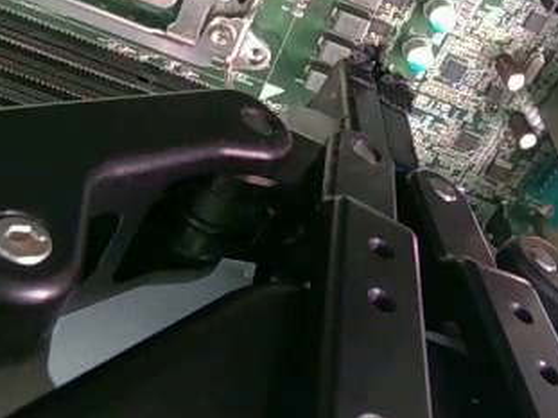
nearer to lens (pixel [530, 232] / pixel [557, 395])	pixel [557, 395]
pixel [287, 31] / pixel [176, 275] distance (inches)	5
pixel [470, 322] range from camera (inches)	4
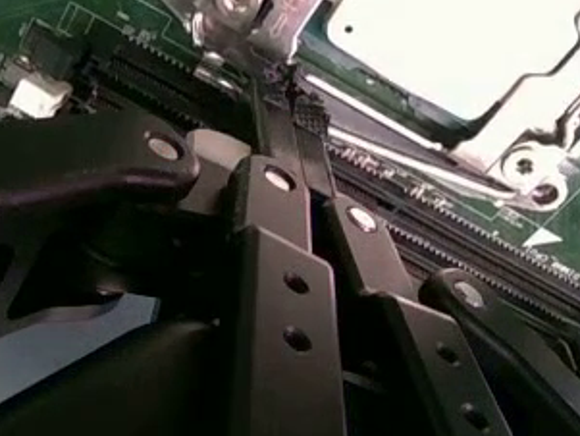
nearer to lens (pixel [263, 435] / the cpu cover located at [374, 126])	pixel [263, 435]
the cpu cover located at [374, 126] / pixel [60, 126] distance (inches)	3
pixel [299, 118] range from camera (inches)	6
